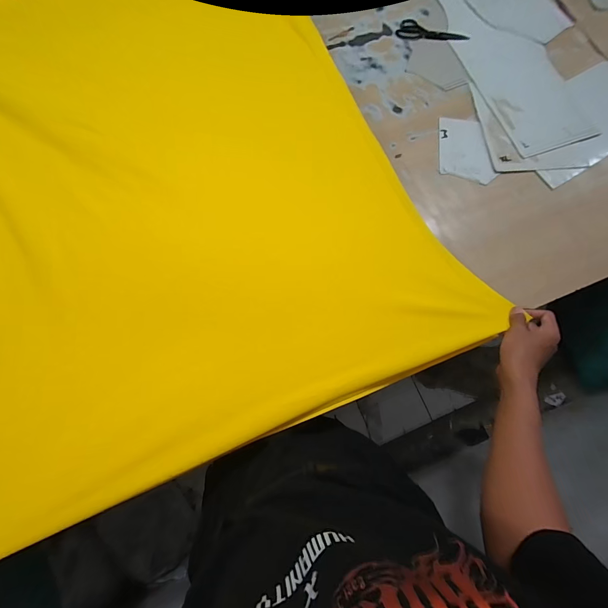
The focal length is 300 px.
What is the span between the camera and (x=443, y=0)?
942 millimetres

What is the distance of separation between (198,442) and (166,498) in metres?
0.989

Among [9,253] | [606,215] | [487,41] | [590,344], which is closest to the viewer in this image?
[9,253]

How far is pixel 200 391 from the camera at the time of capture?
617mm

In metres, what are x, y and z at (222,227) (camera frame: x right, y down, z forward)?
(-0.180, -0.169, 0.659)

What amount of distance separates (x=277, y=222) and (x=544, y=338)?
55.4cm

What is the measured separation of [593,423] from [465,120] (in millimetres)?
1446

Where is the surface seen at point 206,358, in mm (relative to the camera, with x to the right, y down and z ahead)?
(-210, 117, 646)

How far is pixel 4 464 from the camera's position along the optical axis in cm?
47.4

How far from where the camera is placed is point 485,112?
2.817 ft

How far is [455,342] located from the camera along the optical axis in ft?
1.844

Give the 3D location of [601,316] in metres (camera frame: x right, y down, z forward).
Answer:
(1.293, 0.052, 1.302)

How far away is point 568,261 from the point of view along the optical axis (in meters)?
0.819

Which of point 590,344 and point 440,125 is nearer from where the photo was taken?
point 440,125

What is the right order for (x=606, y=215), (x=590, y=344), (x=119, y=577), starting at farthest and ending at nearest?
(x=590, y=344)
(x=119, y=577)
(x=606, y=215)

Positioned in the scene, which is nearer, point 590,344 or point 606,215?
point 606,215

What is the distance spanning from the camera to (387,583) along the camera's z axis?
8.16 inches

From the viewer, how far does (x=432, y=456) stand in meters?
1.336

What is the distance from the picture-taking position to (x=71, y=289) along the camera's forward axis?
0.532 m

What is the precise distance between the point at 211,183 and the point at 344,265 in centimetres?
34.1

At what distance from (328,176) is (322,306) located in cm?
29.6

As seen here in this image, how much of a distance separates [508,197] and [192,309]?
0.858 metres

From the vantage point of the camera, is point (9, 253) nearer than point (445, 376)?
Yes
